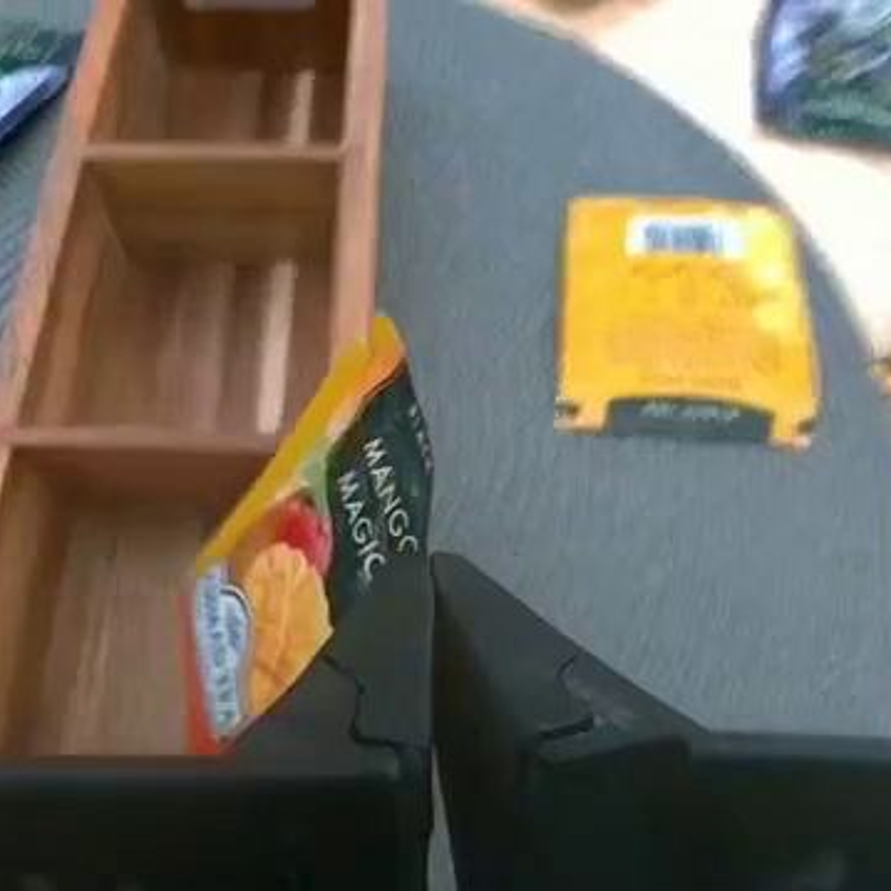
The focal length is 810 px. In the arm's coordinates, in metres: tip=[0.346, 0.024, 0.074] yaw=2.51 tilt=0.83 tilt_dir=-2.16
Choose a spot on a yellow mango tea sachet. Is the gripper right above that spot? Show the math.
Yellow mango tea sachet: pixel (306, 537)
Spot straight below the gripper: (408, 698)
Offset right in the picture ≈ -0.017 m
Offset up in the picture ≈ 0.012 m
Picture right, in the arm's axes = (cos(yaw), sin(yaw)) = (cos(2.51), sin(2.51)) = (-0.807, 0.590)
Picture up, in the arm's axes = (-sin(yaw), cos(yaw)) = (-0.590, -0.807)
Move = offset right × picture right + offset up × picture up = -0.017 × (-0.807, 0.590) + 0.012 × (-0.590, -0.807) = (0.007, -0.020) m
New position = tip + move = (0.346, 0.024) + (0.007, -0.020) = (0.353, 0.004) m
Distance to move = √(0.007² + (-0.020)²) = 0.021 m
Lined up (within 0.02 m)? 0.021 ≥ 0.02, so no
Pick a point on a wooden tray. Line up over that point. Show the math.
Wooden tray: pixel (45, 408)
Spot straight below the gripper: (408, 698)
Offset right in the picture ≈ -0.079 m
Offset up in the picture ≈ 0.055 m
Picture right, in the arm's axes = (cos(yaw), sin(yaw)) = (cos(2.51), sin(2.51)) = (-0.807, 0.590)
Picture up, in the arm's axes = (-sin(yaw), cos(yaw)) = (-0.590, -0.807)
Move = offset right × picture right + offset up × picture up = -0.079 × (-0.807, 0.590) + 0.055 × (-0.590, -0.807) = (0.031, -0.091) m
New position = tip + move = (0.346, 0.024) + (0.031, -0.091) = (0.377, -0.067) m
Distance to move = √(0.031² + (-0.091)²) = 0.096 m
Lined up already (within 0.02 m)? 0.096 ≥ 0.02, so no
